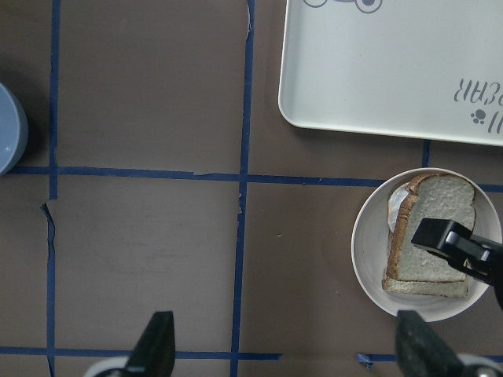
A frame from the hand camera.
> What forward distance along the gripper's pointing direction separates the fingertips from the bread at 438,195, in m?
About 0.282 m
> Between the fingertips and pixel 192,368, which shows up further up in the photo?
The fingertips
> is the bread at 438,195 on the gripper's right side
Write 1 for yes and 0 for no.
1
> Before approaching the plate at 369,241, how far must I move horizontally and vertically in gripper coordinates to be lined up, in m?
Right 0.138 m, down 0.047 m
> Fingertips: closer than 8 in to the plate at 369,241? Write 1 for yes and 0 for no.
0
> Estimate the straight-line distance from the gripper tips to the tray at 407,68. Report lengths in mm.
About 423 mm
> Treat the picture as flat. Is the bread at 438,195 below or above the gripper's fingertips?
Above
